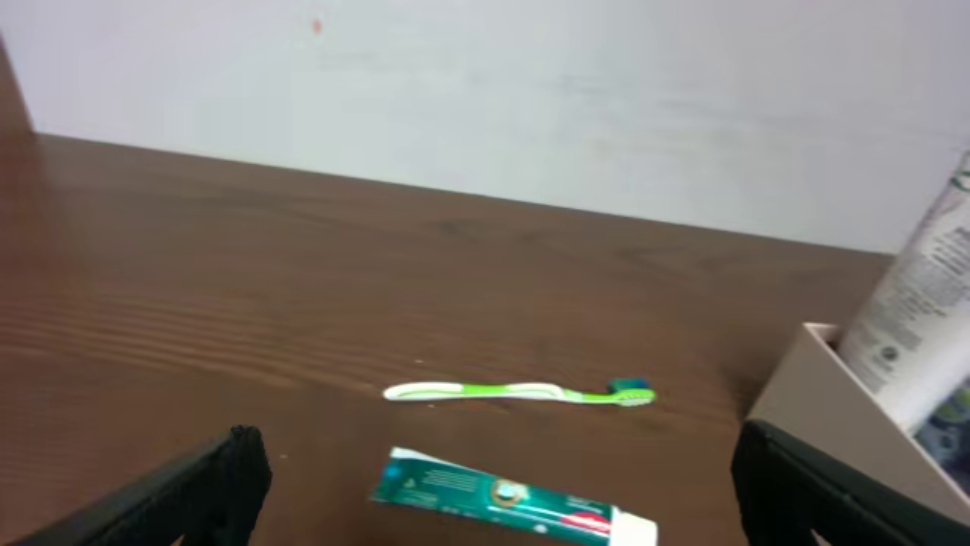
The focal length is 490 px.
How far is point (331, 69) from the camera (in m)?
0.538
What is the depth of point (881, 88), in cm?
52.7
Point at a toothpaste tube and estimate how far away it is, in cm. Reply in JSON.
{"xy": [426, 483], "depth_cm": 26.0}
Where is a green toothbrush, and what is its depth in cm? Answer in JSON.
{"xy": [631, 393], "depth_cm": 34.8}
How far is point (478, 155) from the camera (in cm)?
58.5
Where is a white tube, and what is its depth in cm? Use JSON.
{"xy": [904, 348], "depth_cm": 24.0}
